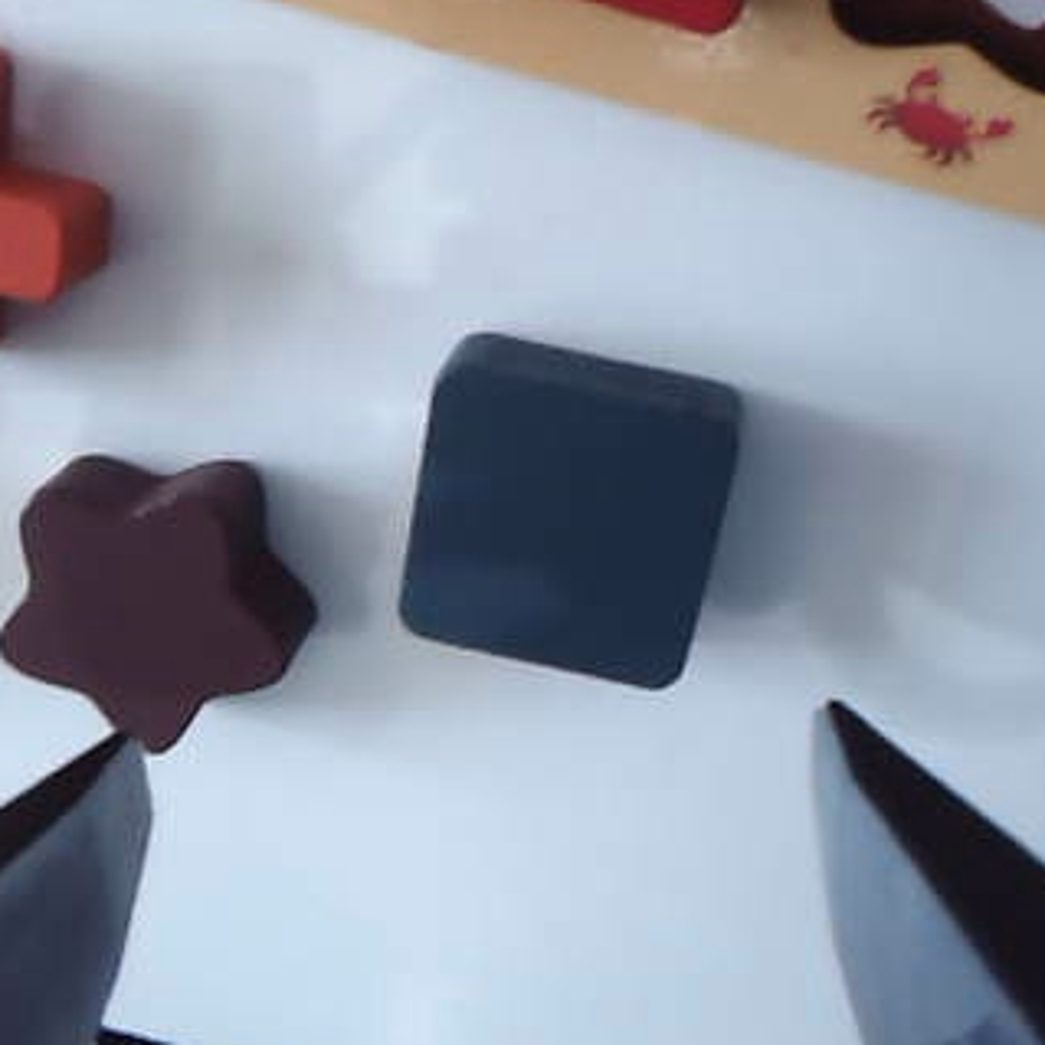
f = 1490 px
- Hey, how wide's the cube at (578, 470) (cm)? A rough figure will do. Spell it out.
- Three centimetres
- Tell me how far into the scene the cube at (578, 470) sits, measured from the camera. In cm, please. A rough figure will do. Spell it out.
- Fifteen centimetres
